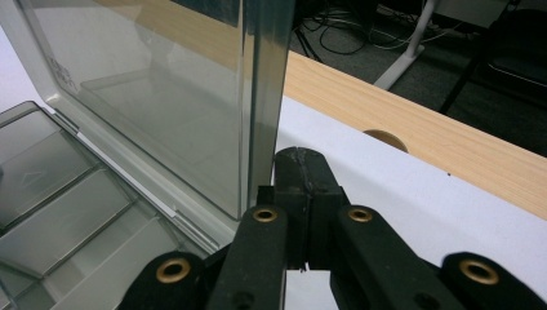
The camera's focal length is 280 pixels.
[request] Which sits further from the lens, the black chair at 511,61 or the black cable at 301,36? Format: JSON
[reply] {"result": "black cable"}
